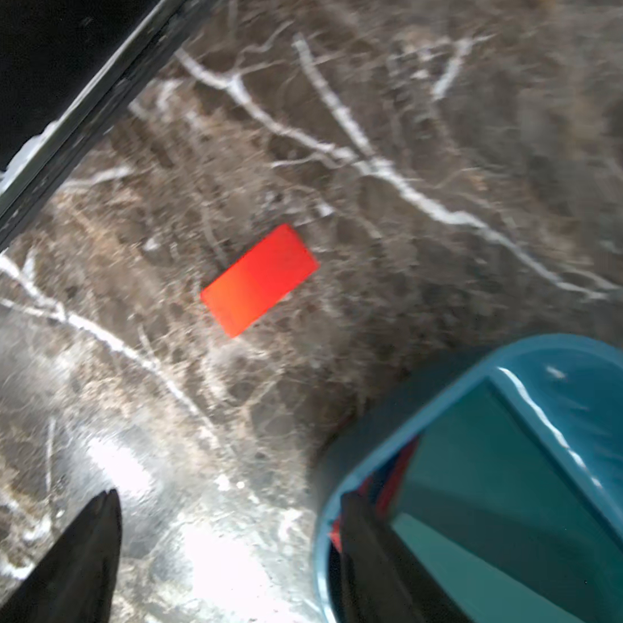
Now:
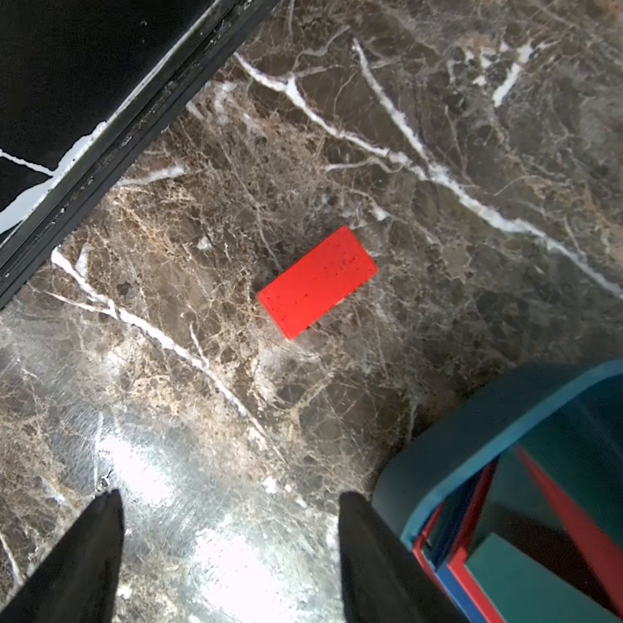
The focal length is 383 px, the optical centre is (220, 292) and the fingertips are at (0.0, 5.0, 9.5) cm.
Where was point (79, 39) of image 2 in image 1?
[15, 39]
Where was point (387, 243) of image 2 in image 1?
[333, 239]
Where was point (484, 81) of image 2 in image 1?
[424, 75]
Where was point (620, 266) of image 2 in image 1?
[558, 255]
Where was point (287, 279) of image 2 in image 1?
[230, 277]
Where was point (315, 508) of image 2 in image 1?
[268, 504]
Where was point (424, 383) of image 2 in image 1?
[371, 376]
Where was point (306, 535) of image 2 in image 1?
[259, 530]
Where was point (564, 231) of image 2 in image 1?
[505, 222]
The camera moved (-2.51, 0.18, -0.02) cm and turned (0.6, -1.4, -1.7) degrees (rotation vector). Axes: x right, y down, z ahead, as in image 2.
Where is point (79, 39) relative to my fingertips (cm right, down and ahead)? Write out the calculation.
Same point in image 1: (15, 39)
Lens distortion: small
Corrected for the turn = (15, 39) rotated by (-0.6, 1.4, 1.7) degrees = (36, 42)
Parallax in x = 36 - 79 = -43 px
Pixels from centre = 36 - 220 = -184 px
Depth = (focal length × move right - pixels from centre × move ahead) / parallax = (383 × (-2.51) - (-184) × (-0.02)) / (-43) = (-961.33 - 3.68) / (-43) = -965.01 / (-43) = 22.4 cm
Right of the camera ≈ -8.2 cm
Down from the camera ≈ -13.8 cm
Offset = (right, down, depth) - fingertips = (-8.2, -13.8, 22.4) - (0.0, 5.0, 9.5) = (-8.2, -18.8, 12.9) cm
Is that point where the fingertips would close? no
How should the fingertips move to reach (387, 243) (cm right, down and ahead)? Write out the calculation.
Same point in image 1: (333, 239)
Lens distortion: small
Corrected for the turn = (333, 239) rotated by (-0.6, 1.4, 1.7) degrees = (345, 246)
Parallax in x = 345 - 387 = -42 px
Pixels from centre = 345 - 220 = 125 px
Depth = (focal length × move right - pixels from centre × move ahead) / parallax = (383 × (-2.51) - 125 × (-0.02)) / (-42) = (-961.33 - (-2.5)) / (-42) = -958.83 / (-42) = 22.8 cm
Right of the camera ≈ 10.0 cm
Down from the camera ≈ -2.7 cm
Offset = (right, down, depth) - fingertips = (10.0, -2.7, 22.8) - (0.0, 5.0, 9.5) = (10.0, -7.7, 13.3) cm
Is that point where the fingertips would close? no
